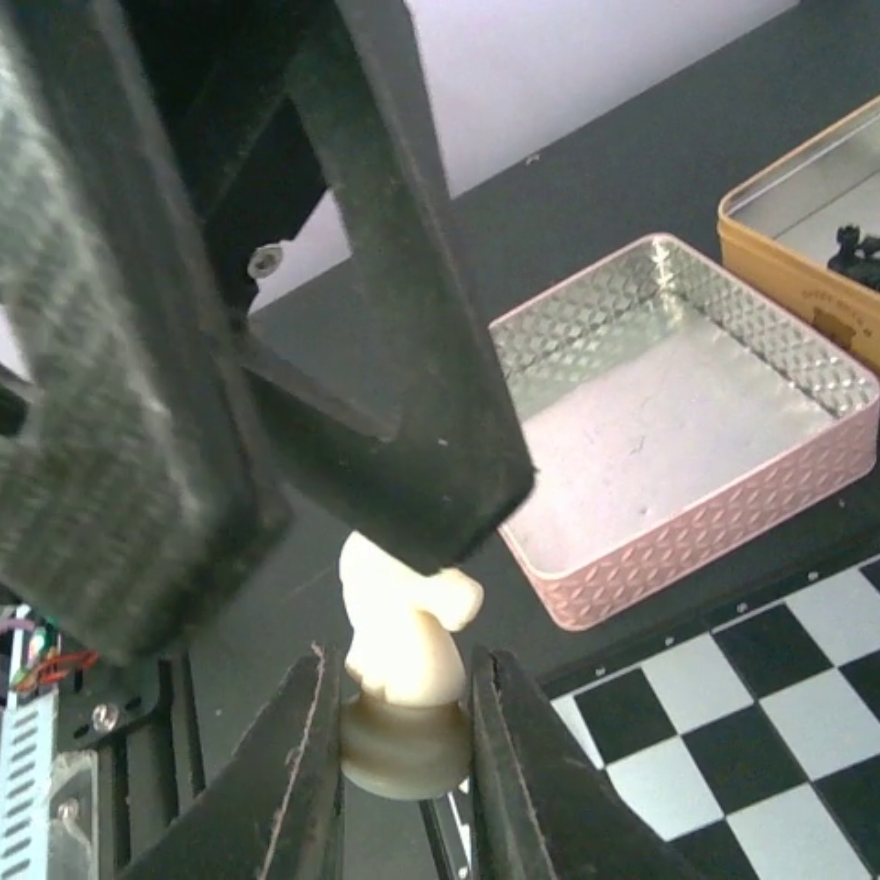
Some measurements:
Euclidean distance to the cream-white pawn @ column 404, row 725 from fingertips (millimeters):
11
